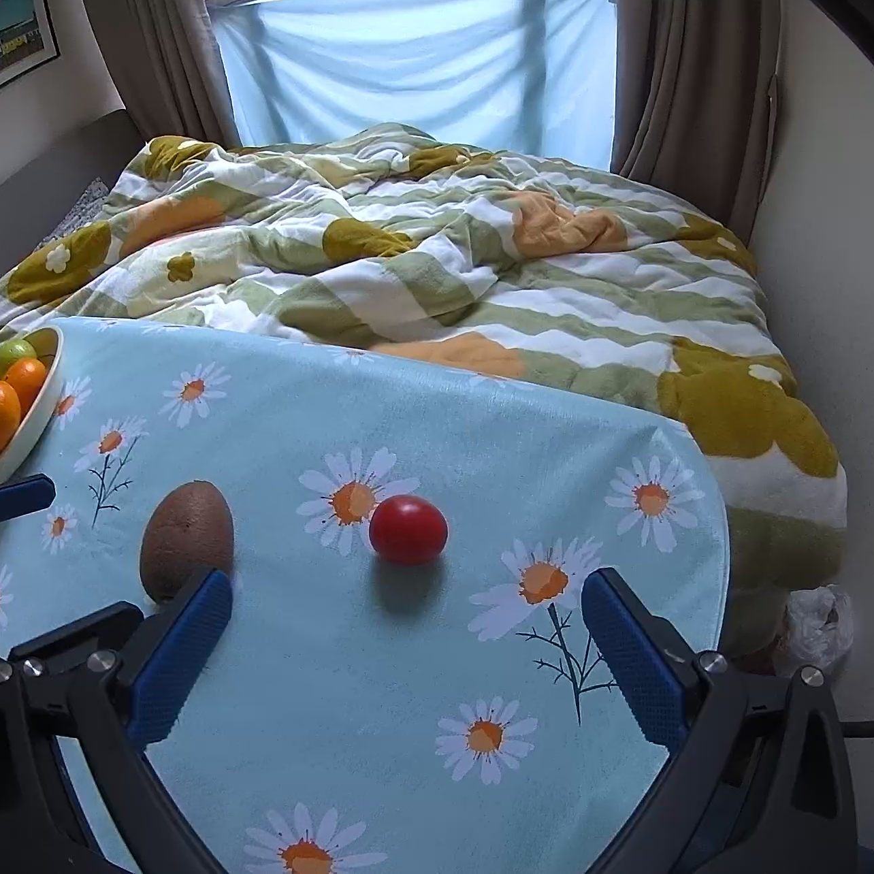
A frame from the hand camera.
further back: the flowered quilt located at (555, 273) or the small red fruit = the flowered quilt
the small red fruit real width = 3cm
